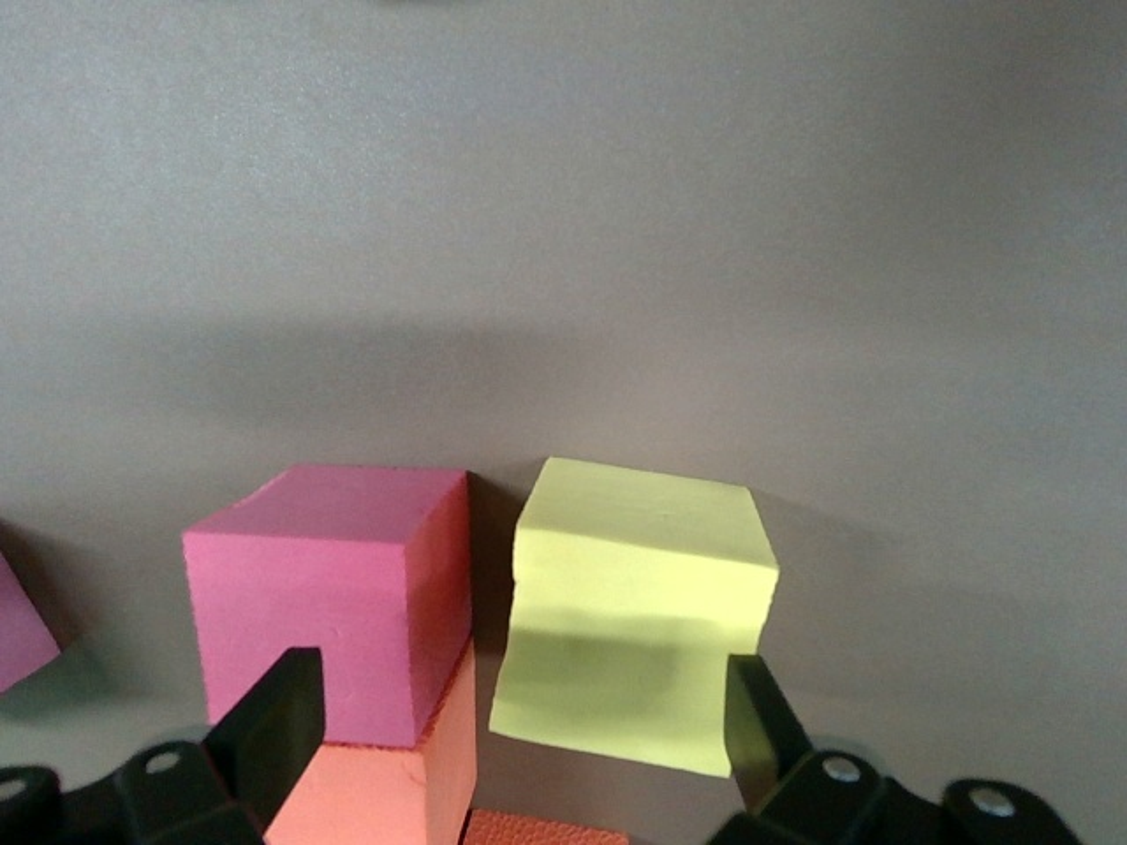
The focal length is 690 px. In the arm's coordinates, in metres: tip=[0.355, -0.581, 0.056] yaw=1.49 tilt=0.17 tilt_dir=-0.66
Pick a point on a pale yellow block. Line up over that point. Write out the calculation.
Pale yellow block: pixel (634, 608)
Going straight down, the gripper lands at: (530, 670)
Offset right in the image ~ 0.026 m
Offset up in the image ~ 0.018 m
Image right, in the arm's axes = (cos(yaw), sin(yaw)) = (cos(1.49), sin(1.49)) = (0.081, 0.997)
Image up, in the arm's axes = (-sin(yaw), cos(yaw)) = (-0.997, 0.081)
Move = offset right * image right + offset up * image up = 0.026 * (0.081, 0.997) + 0.018 * (-0.997, 0.081) = (-0.016, 0.027) m
New position = tip + move = (0.355, -0.581) + (-0.016, 0.027) = (0.339, -0.554) m
Length of the move = sqrt((-0.016)**2 + 0.027**2) = 0.031 m
Already lined up (within 0.02 m)? 0.031 >= 0.02, so no
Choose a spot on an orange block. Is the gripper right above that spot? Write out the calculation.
Orange block: pixel (379, 782)
Going straight down, the gripper lands at: (530, 670)
Offset right in the image ~ -0.042 m
Offset up in the image ~ -0.036 m
Image right, in the arm's axes = (cos(yaw), sin(yaw)) = (cos(1.49), sin(1.49)) = (0.081, 0.997)
Image up, in the arm's axes = (-sin(yaw), cos(yaw)) = (-0.997, 0.081)
Move = offset right * image right + offset up * image up = -0.042 * (0.081, 0.997) + (-0.036) * (-0.997, 0.081) = (0.032, -0.045) m
New position = tip + move = (0.355, -0.581) + (0.032, -0.045) = (0.387, -0.626) m
Length of the move = sqrt(0.032**2 + (-0.045)**2) = 0.055 m
Lined up (within 0.02 m)? 0.055 >= 0.02, so no
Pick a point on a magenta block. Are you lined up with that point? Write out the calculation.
Magenta block: pixel (337, 590)
Going straight down, the gripper lands at: (530, 670)
Offset right in the image ~ -0.048 m
Offset up in the image ~ 0.021 m
Image right, in the arm's axes = (cos(yaw), sin(yaw)) = (cos(1.49), sin(1.49)) = (0.081, 0.997)
Image up, in the arm's axes = (-sin(yaw), cos(yaw)) = (-0.997, 0.081)
Move = offset right * image right + offset up * image up = -0.048 * (0.081, 0.997) + 0.021 * (-0.997, 0.081) = (-0.025, -0.046) m
New position = tip + move = (0.355, -0.581) + (-0.025, -0.046) = (0.330, -0.627) m
Length of the move = sqrt((-0.025)**2 + (-0.046)**2) = 0.052 m
Lined up (within 0.02 m)? 0.052 >= 0.02, so no
